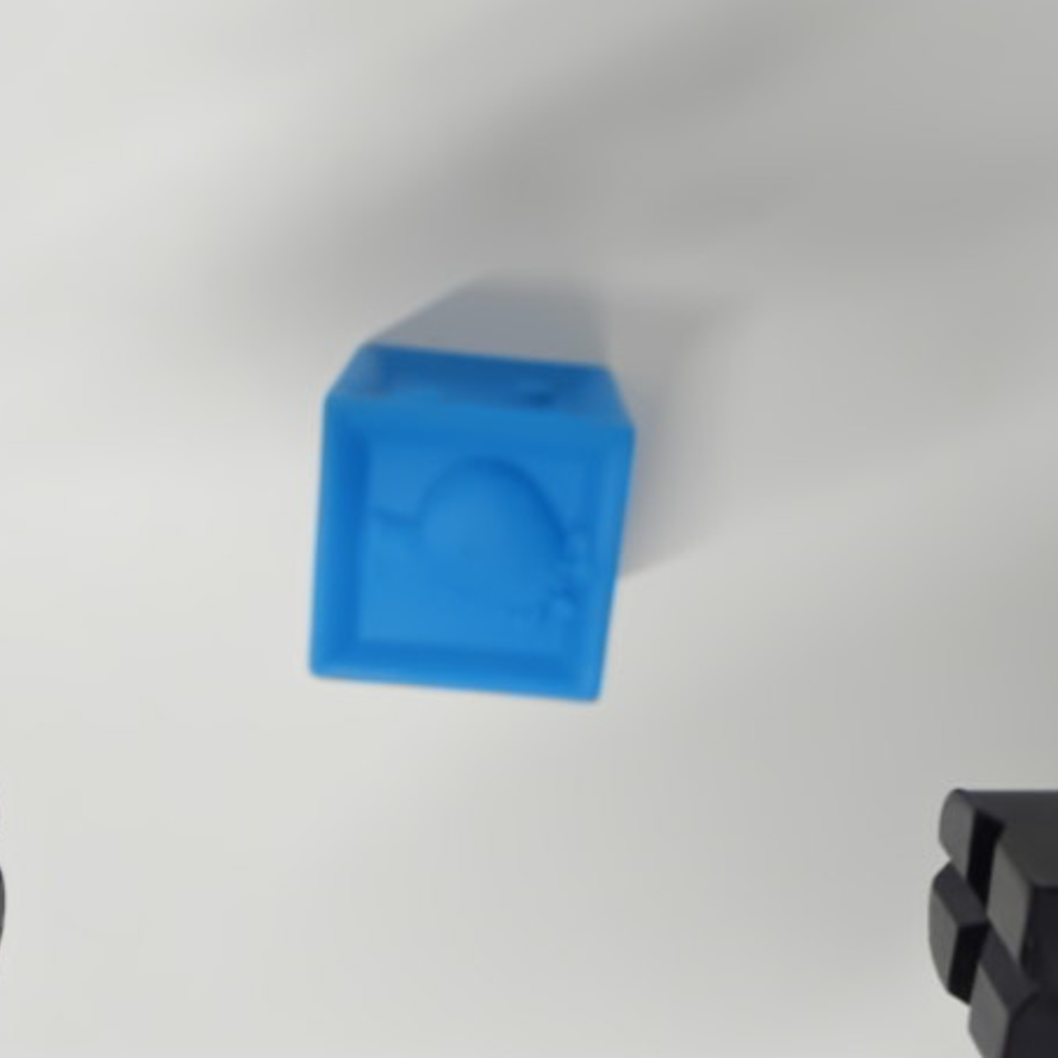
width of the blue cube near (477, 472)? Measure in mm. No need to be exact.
approx. 52 millimetres
